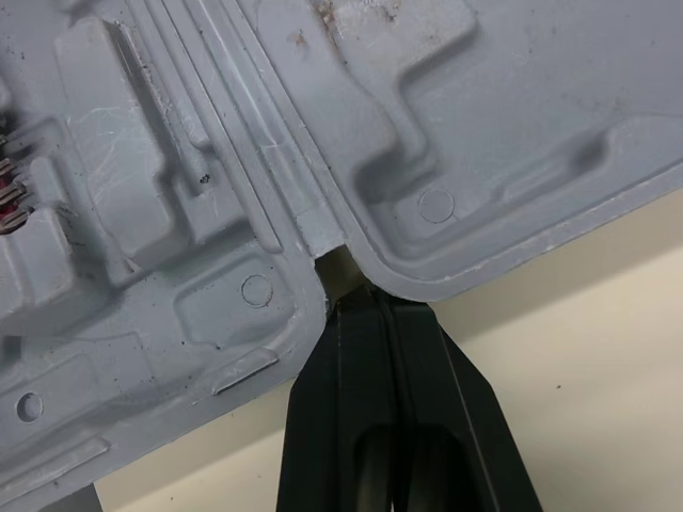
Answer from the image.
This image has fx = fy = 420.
**Question:** Say how much deeper point (229, 308) sits than point (524, 246). No need to be exact.
**Answer:** 0.03 meters.

**Question:** In three-dimensional space, how far apart are point (229, 308) and point (666, 397)? No need to be exact.
**Answer:** 0.11 meters.

**Question:** Is the camera more than 0.044 meters away from point (666, 397)?
**Answer:** Yes.

**Question:** Estimate the distance from the camera to point (338, 85). No need to be exact.
**Answer:** 0.09 meters.

**Question:** Please tell me the depth of point (492, 109) as seen from the camera. No need to be exact.
**Answer:** 0.09 meters.

**Question:** Estimate depth: point (160, 141). No need to be exact.
**Answer:** 0.10 meters.

**Question:** How far is point (300, 112) from me, looking through this camera? No need to be exact.
**Answer:** 0.09 meters.

